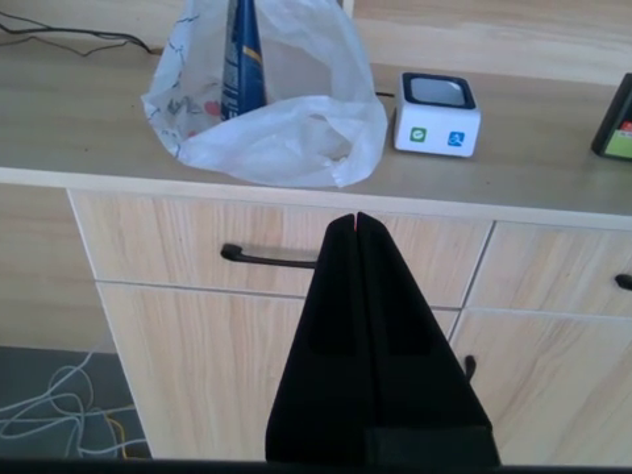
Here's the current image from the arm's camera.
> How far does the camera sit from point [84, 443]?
Point [84, 443] is at a depth of 48.2 inches.
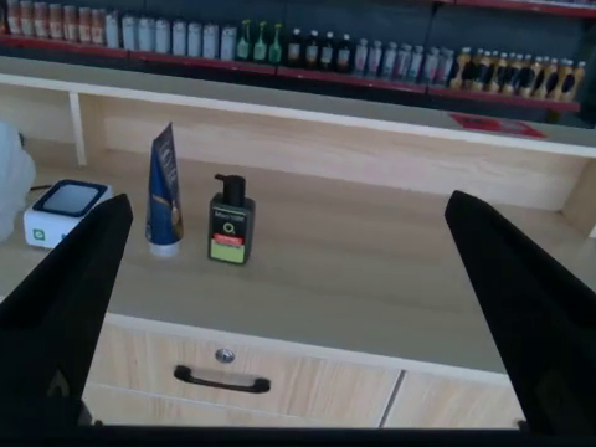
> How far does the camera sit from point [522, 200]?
Point [522, 200] is at a depth of 36.2 inches.
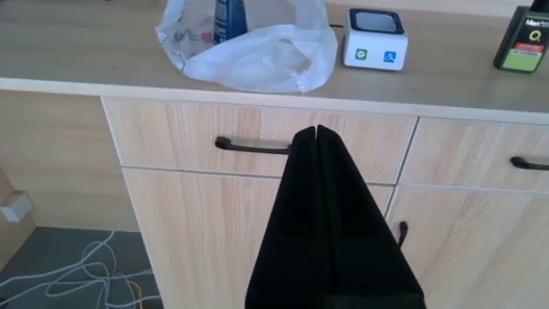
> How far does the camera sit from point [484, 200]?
Point [484, 200] is at a depth of 22.0 inches.
